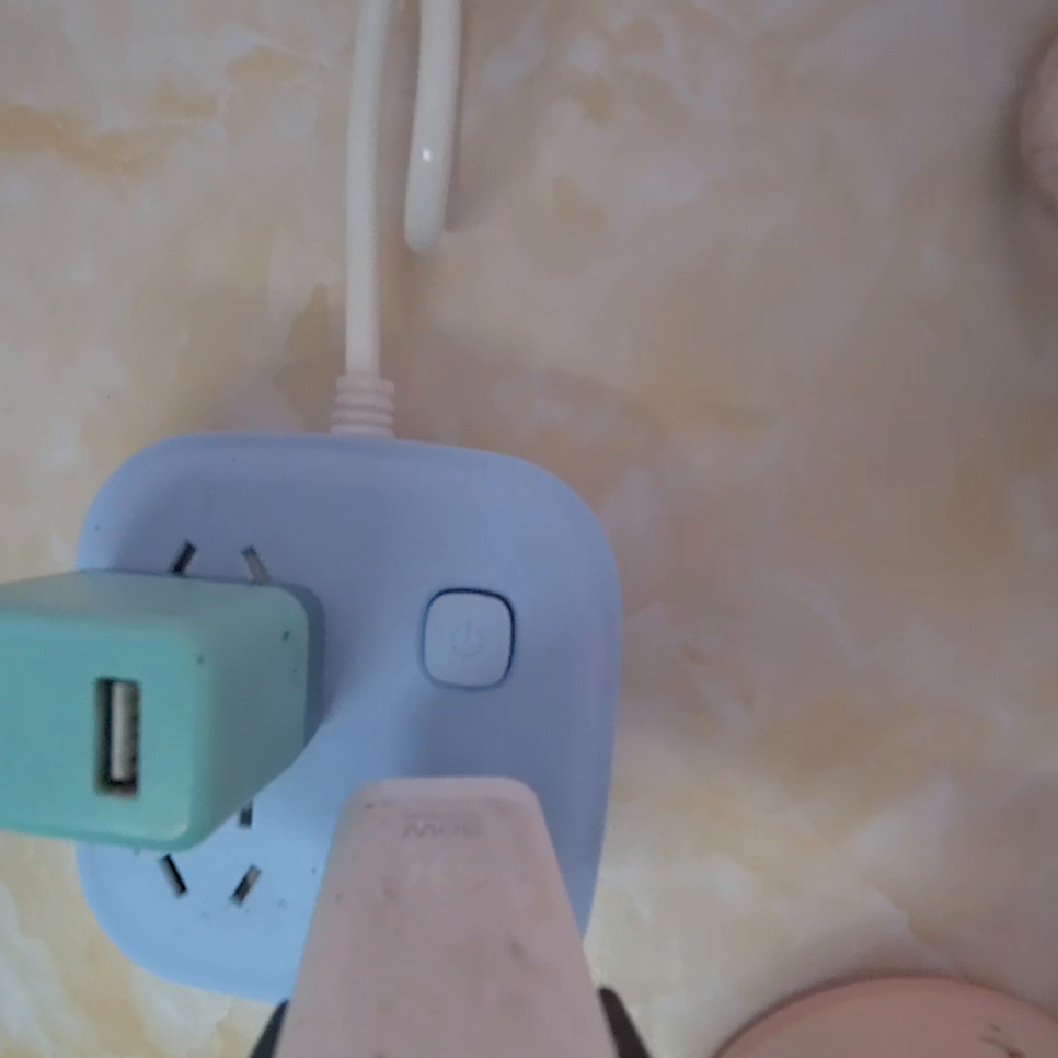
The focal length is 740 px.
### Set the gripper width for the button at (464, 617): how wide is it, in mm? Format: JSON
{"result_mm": 15}

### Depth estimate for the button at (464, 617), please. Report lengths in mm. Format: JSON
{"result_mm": 122}

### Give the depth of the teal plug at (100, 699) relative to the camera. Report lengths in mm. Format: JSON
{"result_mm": 84}

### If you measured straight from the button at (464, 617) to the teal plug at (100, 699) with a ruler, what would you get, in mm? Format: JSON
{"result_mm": 58}

